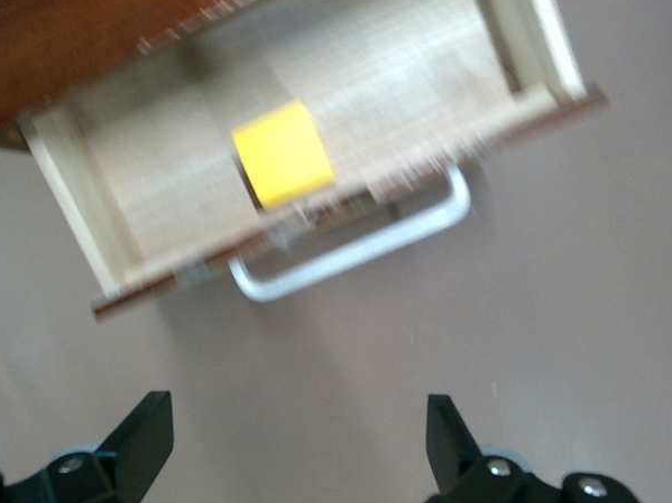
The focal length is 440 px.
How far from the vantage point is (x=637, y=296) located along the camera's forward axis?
0.44m

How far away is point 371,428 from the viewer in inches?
18.10

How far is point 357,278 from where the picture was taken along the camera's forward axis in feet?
1.45

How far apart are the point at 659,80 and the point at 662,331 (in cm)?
24.8

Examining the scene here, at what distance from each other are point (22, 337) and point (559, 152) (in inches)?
23.10

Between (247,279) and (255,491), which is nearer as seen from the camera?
(247,279)

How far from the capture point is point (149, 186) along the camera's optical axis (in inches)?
12.48

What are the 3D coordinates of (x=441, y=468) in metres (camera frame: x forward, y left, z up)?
(0.128, -0.031, -0.064)

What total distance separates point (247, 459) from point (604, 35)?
56.0 cm

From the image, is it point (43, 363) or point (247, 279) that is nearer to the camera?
point (247, 279)

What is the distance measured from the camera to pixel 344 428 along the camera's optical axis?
0.46 metres

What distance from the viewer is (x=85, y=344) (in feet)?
1.50

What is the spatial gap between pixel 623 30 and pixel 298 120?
354 millimetres

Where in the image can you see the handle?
(352,245)

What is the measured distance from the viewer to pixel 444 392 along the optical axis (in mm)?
453

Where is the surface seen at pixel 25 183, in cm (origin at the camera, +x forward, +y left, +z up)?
(44.0, 32.0, 7.1)

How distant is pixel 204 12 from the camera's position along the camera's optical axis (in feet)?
0.71

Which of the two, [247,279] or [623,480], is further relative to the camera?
[623,480]
